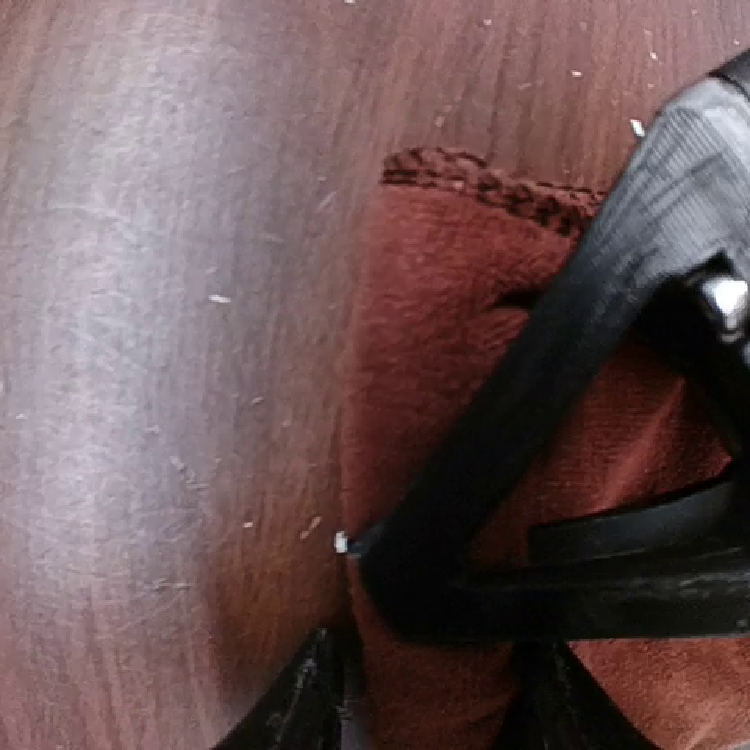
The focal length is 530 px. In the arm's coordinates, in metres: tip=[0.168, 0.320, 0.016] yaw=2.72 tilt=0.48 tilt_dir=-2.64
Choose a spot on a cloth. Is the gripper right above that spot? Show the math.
Cloth: at (466, 241)
Spot straight below the gripper: (431, 655)
Error right in the picture ≈ 0.002 m
Error up in the picture ≈ 0.074 m
Picture right, in the arm's axes = (cos(yaw), sin(yaw)) = (cos(2.72), sin(2.72)) = (-0.912, 0.409)
Picture up, in the arm's axes = (-sin(yaw), cos(yaw)) = (-0.409, -0.912)
Move = error right × picture right + error up × picture up = 0.002 × (-0.912, 0.409) + 0.074 × (-0.409, -0.912) = (-0.032, -0.067) m
Target = tip + move = (0.168, 0.320) + (-0.032, -0.067) = (0.136, 0.253) m
Length of the move = √((-0.032)² + (-0.067)²) = 0.074 m
Lined up (within 0.02 m)? 0.074 ≥ 0.02, so no
